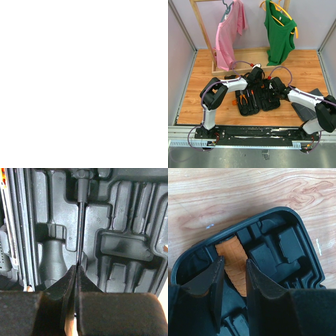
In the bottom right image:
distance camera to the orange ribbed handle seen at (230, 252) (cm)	14.7
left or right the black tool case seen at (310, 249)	right
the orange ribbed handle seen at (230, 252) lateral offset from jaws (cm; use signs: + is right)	-0.4
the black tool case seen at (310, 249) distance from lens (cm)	17.9
